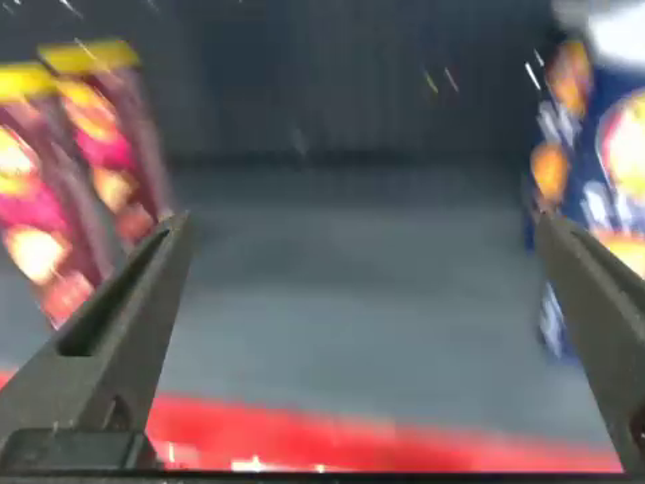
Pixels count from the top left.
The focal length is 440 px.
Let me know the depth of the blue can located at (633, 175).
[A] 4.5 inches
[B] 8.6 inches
[B]
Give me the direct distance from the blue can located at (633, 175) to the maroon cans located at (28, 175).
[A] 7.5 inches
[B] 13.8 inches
[B]
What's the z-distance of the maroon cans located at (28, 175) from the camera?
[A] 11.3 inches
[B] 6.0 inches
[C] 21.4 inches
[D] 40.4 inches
[A]
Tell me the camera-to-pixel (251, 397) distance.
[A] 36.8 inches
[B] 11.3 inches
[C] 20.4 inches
[B]
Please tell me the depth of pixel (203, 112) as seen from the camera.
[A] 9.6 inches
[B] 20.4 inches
[B]
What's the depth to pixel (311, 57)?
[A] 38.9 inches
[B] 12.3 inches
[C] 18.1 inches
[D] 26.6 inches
[C]
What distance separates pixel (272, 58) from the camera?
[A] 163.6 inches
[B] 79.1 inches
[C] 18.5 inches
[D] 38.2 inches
[C]
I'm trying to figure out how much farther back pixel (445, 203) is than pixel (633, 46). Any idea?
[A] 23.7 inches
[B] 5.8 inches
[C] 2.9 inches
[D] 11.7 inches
[D]
